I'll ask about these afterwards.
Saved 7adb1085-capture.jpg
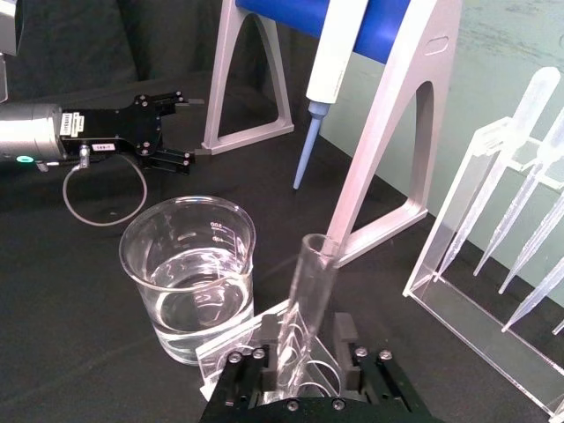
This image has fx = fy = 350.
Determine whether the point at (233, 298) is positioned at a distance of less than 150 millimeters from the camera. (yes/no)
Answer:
no
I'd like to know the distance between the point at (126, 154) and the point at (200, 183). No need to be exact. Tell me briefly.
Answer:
Looks like 125 millimeters.
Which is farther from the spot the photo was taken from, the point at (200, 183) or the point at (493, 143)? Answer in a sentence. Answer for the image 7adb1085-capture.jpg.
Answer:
I'd go with the point at (200, 183).
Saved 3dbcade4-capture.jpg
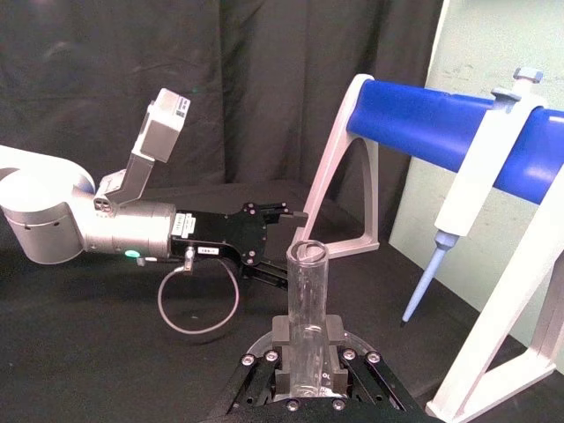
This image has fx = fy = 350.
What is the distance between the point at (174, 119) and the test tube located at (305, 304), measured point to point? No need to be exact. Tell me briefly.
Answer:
About 179 millimeters, straight-line.
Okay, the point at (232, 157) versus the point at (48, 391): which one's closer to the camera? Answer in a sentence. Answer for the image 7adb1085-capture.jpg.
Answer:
The point at (48, 391) is nearer.
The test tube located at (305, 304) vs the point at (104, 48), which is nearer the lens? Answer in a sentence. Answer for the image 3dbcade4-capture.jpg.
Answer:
The nearer one is the test tube located at (305, 304).
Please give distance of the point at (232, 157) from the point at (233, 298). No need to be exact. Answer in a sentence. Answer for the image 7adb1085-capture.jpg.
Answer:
That's roughly 332 millimeters.
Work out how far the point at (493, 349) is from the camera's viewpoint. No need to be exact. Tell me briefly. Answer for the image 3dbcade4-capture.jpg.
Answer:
276 millimeters or so.
